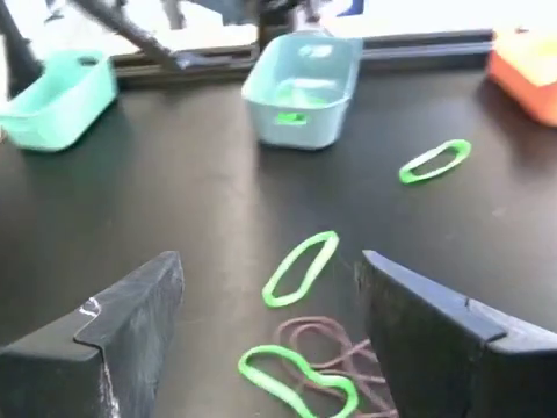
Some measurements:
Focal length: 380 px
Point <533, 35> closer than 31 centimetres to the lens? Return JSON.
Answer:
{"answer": false}
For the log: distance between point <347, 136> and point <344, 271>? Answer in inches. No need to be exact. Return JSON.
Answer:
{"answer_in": 7}
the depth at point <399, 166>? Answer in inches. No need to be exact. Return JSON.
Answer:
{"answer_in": 15}
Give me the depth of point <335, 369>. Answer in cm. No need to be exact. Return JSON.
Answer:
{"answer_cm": 25}
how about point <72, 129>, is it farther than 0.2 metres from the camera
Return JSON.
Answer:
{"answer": true}
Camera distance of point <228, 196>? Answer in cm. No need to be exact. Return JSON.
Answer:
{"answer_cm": 36}
